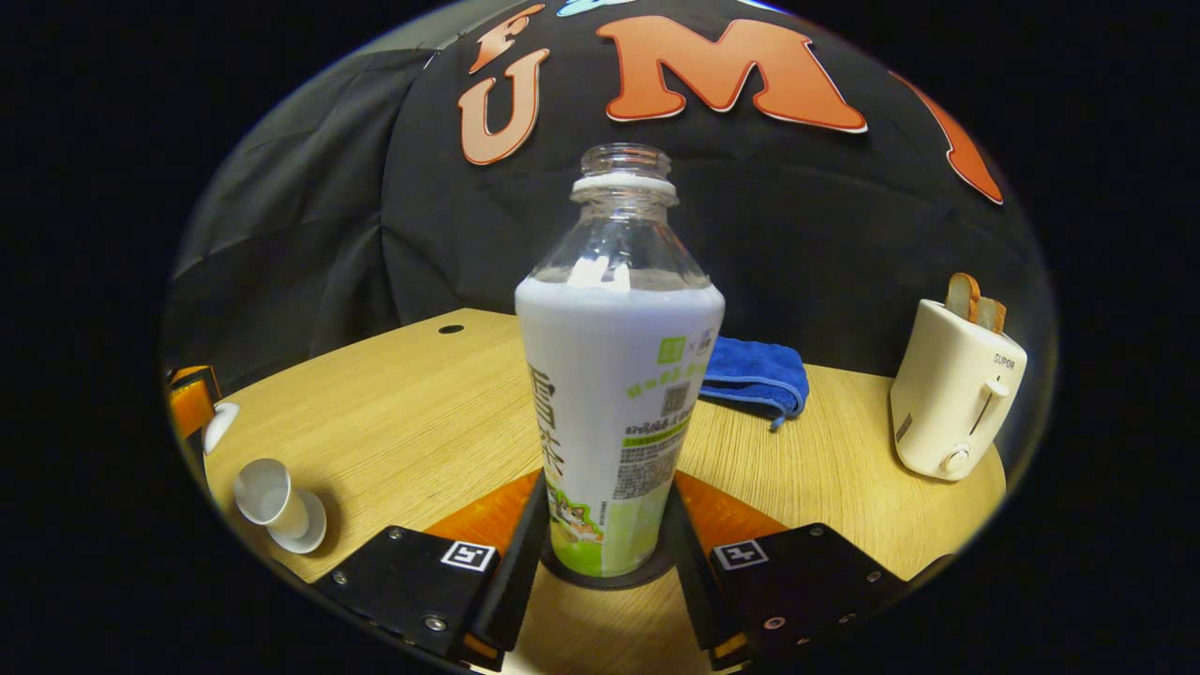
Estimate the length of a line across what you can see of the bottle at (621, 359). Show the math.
Physical span ≈ 4.7 cm
Edge pixels: (530, 373), (714, 346)
Apparent span = √((714 − 530)² + (373 − 346)²) = 186 px
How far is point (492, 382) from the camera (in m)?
0.340
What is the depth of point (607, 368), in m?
0.065
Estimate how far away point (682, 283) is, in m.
0.066
